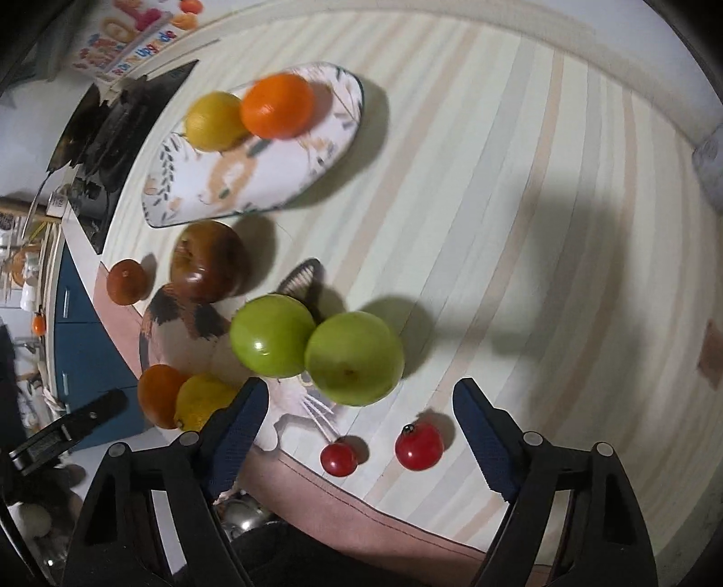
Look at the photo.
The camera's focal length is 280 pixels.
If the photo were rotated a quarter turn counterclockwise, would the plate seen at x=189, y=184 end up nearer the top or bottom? bottom
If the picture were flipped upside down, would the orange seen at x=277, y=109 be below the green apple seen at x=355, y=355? yes
